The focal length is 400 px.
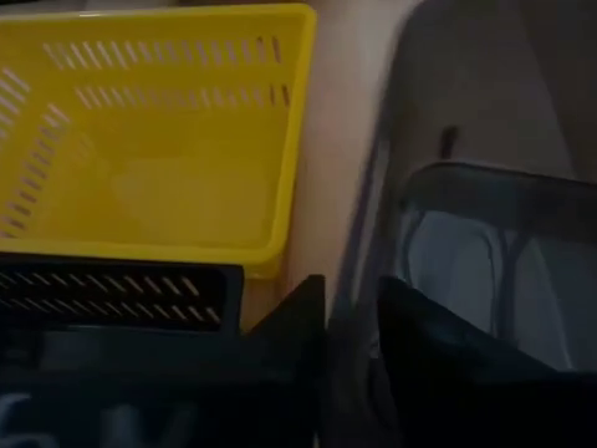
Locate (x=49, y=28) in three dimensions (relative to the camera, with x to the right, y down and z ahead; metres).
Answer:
(-0.119, -0.094, 0.199)

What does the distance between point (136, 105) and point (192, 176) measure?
0.053m

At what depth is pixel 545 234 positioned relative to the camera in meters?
0.180

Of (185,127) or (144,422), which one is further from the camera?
(185,127)

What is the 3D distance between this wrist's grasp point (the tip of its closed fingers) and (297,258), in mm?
83

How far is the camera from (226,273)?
132 mm

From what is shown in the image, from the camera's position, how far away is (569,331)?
15.8cm

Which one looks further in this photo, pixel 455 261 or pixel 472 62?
pixel 472 62

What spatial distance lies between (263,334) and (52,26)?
203 mm

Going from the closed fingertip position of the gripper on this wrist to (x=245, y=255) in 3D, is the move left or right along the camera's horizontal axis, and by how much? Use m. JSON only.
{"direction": "left", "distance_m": 0.033}

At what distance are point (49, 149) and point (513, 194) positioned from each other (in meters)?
0.241

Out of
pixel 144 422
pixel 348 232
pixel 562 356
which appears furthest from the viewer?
pixel 348 232

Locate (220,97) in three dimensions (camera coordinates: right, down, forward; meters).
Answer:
(-0.041, -0.067, 0.217)

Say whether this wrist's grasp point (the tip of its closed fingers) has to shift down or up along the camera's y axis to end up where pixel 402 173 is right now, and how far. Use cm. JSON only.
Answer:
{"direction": "up", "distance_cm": 4.6}

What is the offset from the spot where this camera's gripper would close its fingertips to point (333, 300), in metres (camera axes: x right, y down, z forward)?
(-0.001, 0.014, 0.068)

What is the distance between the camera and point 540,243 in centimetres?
17.8

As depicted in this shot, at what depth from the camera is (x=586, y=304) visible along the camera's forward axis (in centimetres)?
16.2

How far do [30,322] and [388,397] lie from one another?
0.544 ft

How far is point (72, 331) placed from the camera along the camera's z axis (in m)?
0.189

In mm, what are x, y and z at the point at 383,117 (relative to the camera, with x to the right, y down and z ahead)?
(47, -59, 220)

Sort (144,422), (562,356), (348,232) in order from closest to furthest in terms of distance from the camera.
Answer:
(144,422) → (562,356) → (348,232)

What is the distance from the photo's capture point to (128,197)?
218 mm

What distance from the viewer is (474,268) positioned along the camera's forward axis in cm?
17.7

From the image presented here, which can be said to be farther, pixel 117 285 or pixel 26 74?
pixel 26 74

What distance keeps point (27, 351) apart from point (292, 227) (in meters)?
0.133

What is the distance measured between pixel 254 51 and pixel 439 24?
129 mm

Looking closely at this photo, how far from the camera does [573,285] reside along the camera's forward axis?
0.546ft
